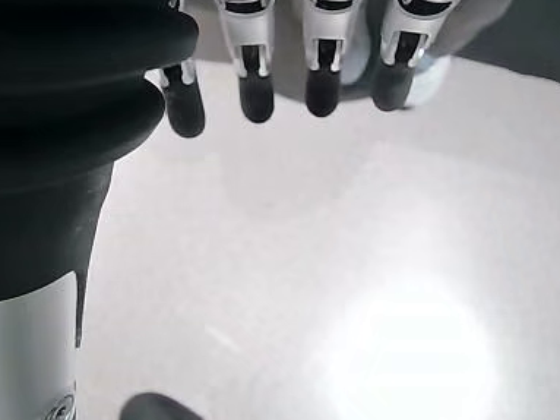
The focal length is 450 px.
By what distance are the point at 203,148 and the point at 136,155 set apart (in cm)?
10.4

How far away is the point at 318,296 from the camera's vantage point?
0.656 meters

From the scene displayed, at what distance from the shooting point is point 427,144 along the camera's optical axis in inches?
29.21

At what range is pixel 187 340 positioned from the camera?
632 millimetres

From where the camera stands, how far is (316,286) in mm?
660

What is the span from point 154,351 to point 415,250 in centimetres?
40.5

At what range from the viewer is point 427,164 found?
2.396ft

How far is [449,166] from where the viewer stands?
2.406 ft

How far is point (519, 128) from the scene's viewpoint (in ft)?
2.546

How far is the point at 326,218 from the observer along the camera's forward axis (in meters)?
0.689

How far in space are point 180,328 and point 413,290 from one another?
0.340 meters

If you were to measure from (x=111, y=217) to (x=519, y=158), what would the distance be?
67.6 centimetres

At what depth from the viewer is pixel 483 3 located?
52.7cm

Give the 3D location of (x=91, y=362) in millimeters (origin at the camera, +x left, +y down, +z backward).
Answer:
(252, 203, -617)

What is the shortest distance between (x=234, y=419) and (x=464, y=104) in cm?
62.4

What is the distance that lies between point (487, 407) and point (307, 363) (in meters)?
0.253

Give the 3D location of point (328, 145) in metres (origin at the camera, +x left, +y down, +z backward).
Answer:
(-0.079, -0.104, -0.726)

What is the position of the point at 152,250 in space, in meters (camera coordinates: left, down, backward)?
(0.186, 0.061, -0.662)
